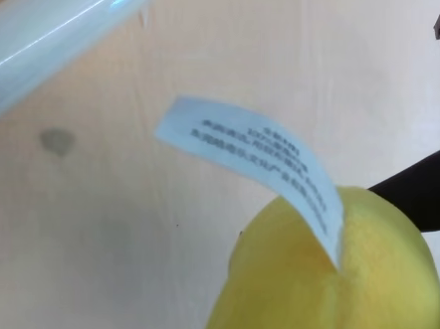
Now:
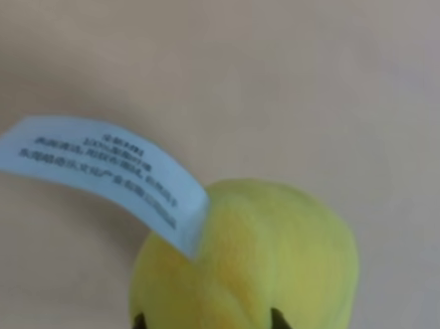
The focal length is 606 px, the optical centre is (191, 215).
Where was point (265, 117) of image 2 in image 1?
out of view
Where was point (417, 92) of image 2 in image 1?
out of view
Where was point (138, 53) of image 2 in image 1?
out of view
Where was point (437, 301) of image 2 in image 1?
out of view
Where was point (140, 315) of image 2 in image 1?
on the gripper
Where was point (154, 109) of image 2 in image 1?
out of view
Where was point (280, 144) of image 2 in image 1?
out of view
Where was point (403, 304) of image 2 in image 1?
out of view
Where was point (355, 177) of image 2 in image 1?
out of view
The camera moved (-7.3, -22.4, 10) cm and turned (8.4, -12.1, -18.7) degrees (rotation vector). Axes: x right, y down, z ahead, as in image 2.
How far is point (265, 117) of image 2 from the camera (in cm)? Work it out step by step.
Match in image 1: out of view, so can't triangulate
Estimated depth ≈ 26.4 cm
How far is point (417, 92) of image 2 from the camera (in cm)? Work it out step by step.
Match in image 1: out of view, so can't triangulate
Estimated depth ≈ 31.0 cm
